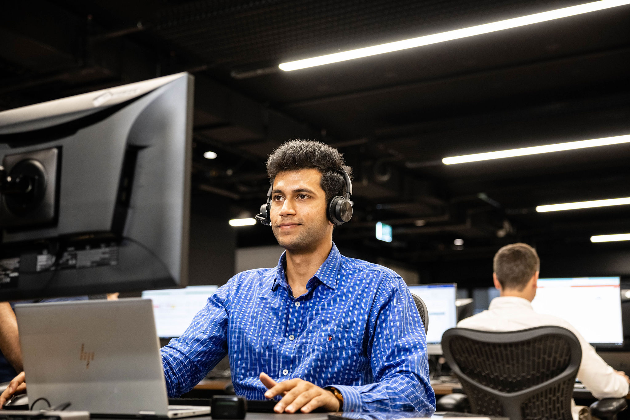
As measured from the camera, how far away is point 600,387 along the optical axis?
240cm

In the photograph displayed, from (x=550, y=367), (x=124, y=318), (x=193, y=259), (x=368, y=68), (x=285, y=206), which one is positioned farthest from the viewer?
(x=193, y=259)

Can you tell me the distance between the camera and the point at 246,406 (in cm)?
99

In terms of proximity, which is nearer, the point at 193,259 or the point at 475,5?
the point at 475,5

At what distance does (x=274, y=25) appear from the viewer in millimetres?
3414

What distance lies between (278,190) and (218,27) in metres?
2.22

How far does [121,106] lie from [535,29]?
3.75 m

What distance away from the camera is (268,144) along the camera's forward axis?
18.2 feet

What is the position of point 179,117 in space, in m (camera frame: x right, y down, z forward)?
(-0.22, -0.15, 0.92)

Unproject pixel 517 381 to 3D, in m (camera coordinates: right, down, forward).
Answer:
(0.77, 0.65, 2.20)

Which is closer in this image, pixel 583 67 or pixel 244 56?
pixel 244 56

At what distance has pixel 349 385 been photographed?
4.59 ft

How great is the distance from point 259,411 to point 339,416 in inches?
9.1

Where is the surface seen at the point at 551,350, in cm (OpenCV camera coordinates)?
(86, 51, 211)

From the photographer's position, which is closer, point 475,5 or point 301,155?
point 301,155

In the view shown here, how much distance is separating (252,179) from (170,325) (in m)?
3.79

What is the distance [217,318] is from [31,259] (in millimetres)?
640

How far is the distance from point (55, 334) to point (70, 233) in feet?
0.59

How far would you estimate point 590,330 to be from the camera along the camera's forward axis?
126 inches

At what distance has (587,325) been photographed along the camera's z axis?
320cm

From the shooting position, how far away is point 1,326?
6.07ft

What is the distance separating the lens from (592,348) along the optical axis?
2457 mm

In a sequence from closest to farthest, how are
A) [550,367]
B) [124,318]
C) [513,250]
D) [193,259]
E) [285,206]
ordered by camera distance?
[124,318]
[285,206]
[550,367]
[513,250]
[193,259]
